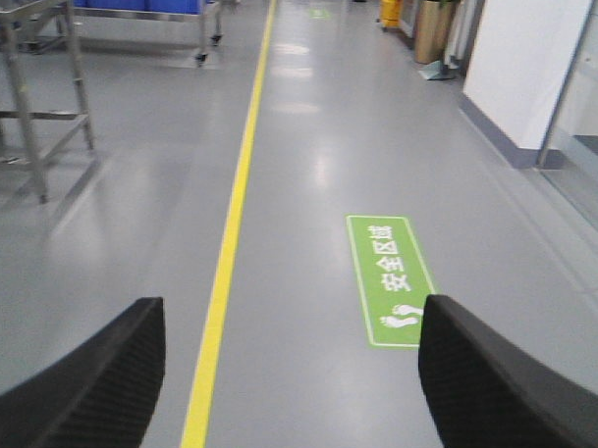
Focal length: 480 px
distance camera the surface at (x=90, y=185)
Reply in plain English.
I'd estimate 7.4 feet.
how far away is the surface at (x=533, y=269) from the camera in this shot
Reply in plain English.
Roughly 6.3 feet from the viewpoint.
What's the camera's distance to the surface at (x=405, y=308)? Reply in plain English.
Around 5.5 feet.
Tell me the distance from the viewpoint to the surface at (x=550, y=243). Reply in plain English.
It's 6.8 feet away.
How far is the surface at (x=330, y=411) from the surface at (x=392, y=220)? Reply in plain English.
It's about 3.4 feet.
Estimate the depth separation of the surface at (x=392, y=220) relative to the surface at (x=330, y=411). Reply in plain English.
2.7 feet farther.
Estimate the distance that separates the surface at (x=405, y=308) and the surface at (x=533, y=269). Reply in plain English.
Best guess: 2.0 feet.
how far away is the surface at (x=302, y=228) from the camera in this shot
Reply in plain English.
That's 6.7 feet.
